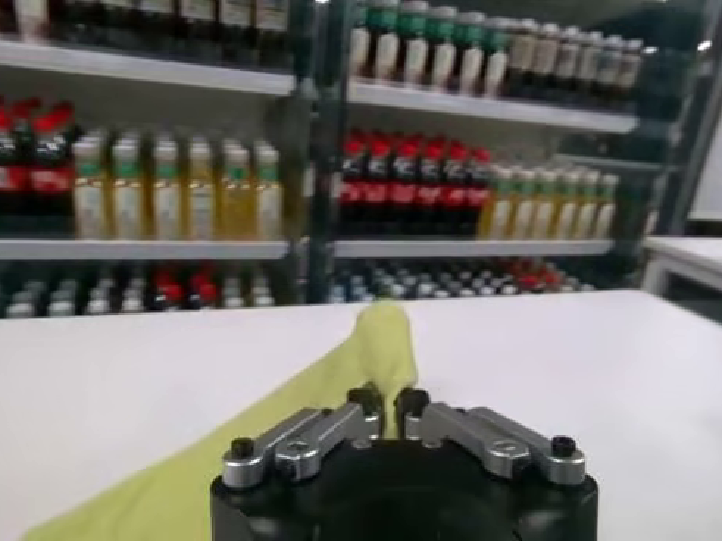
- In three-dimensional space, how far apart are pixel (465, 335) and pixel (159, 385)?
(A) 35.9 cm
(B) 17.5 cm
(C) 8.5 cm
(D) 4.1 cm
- (A)
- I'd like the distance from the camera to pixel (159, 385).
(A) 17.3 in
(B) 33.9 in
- (A)
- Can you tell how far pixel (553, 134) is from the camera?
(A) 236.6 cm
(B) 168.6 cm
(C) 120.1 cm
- (B)
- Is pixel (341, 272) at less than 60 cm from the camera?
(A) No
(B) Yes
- (A)
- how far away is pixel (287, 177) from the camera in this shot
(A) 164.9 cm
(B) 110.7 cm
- (B)
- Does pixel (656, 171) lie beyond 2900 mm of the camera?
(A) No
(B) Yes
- (A)
